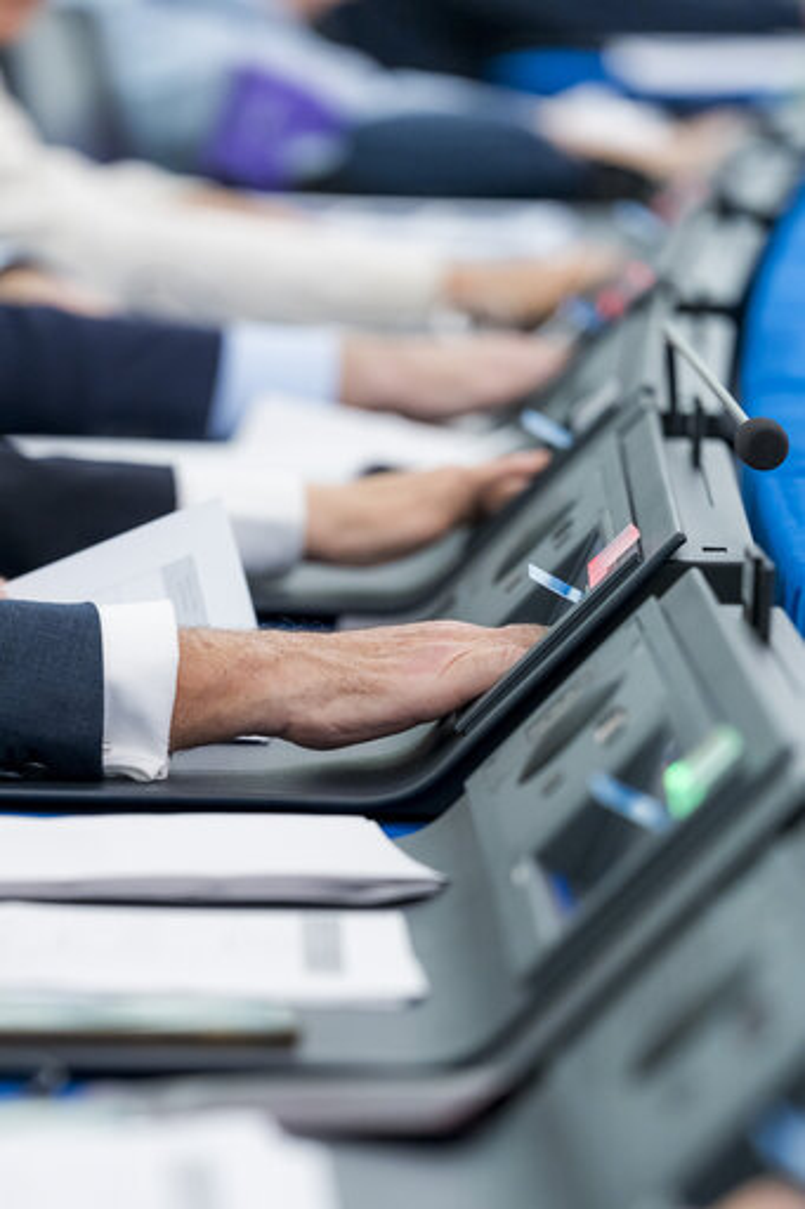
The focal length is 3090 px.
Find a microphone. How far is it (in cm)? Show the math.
Location: (749, 430)
Edge pixels: (664, 327), (777, 466)
Apparent size = sqrt((777 - 664)**2 + (466 - 327)**2) = 179 px
Actual size ~ 8.2 cm
Distance = focal length * actual size / apparent size = 3090 * 8.2 / 179 = 141.6 cm
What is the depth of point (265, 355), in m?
2.314
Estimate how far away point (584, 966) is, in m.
1.196
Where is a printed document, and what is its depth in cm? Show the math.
Location: (156, 570)
Edge pixels: (8, 586), (241, 567)
Apparent size = sqrt((241 - 8)**2 + (586 - 567)**2) = 234 px
Actual size ~ 12.5 cm
Distance = focal length * actual size / apparent size = 3090 * 12.5 / 234 = 165.1 cm
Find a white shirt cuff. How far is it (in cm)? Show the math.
Location: (138, 688)
Edge pixels: (135, 780), (140, 605)
Apparent size = sqrt((140 - 135)**2 + (780 - 605)**2) = 175 px
Actual size ~ 8.4 cm
Distance = focal length * actual size / apparent size = 3090 * 8.4 / 175 = 148.3 cm
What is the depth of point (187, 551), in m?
1.651
